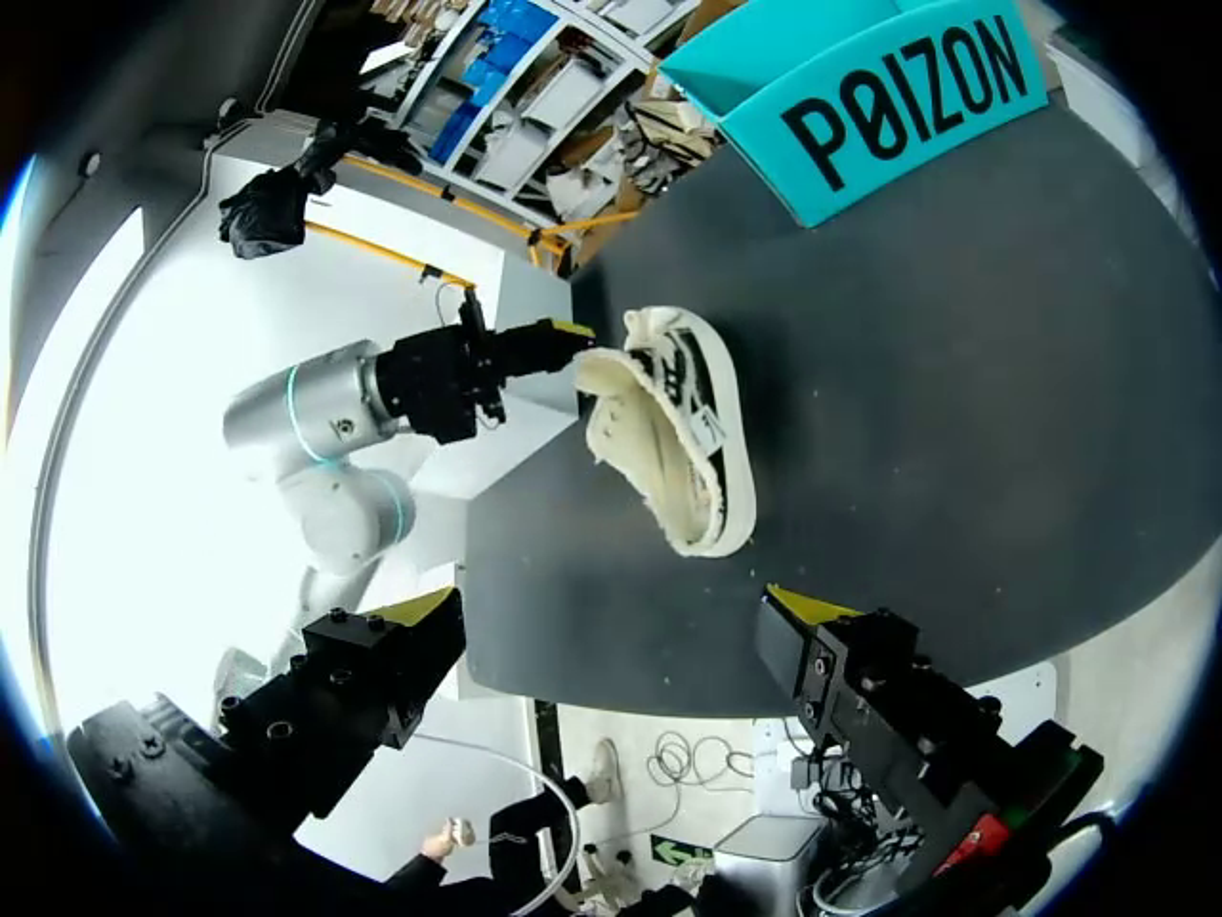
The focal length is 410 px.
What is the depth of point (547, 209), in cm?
234.4
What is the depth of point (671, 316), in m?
0.369
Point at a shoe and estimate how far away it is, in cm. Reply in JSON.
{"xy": [652, 381], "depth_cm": 30.7}
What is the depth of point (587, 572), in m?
0.467
